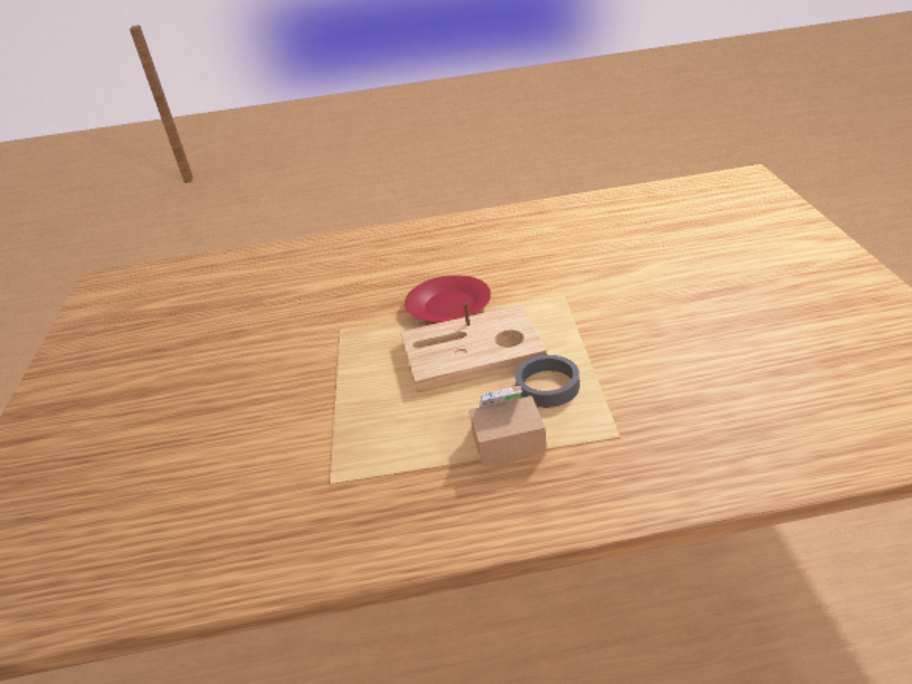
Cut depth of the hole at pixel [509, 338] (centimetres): 2.1 centimeters
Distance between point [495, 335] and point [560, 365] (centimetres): 12.4 centimeters
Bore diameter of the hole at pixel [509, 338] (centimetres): 4.7 centimeters
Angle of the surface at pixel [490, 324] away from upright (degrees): 90 degrees
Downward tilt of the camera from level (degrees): 35 degrees
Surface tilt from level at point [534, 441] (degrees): 90 degrees
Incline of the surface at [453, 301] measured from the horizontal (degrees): 0 degrees
